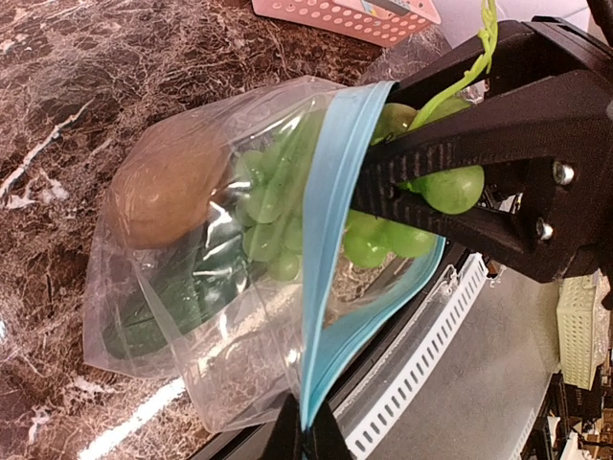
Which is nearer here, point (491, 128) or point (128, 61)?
point (491, 128)

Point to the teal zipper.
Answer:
(334, 220)

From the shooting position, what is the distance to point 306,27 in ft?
0.993

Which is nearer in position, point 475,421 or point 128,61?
point 128,61

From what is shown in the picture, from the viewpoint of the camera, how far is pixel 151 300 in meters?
0.184

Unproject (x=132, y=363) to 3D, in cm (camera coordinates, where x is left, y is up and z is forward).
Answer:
(10.4, -8.3, 17.7)

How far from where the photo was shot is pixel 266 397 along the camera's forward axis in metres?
0.213

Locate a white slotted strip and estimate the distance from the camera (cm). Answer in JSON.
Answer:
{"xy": [450, 334], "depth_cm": 32.7}

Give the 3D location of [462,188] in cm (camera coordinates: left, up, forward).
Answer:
(-4.5, 1.2, 8.3)

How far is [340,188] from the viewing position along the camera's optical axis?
8.3cm

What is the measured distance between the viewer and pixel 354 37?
13.33 inches

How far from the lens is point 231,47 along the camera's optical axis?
9.90 inches

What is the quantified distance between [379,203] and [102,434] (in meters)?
0.211

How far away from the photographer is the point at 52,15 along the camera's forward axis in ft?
0.565

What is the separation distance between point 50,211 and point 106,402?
0.124 m

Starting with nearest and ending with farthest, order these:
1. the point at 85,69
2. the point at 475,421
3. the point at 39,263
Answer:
1. the point at 39,263
2. the point at 85,69
3. the point at 475,421

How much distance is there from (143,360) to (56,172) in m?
0.133

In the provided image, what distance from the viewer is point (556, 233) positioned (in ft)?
0.241

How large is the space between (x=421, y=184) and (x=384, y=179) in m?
0.012
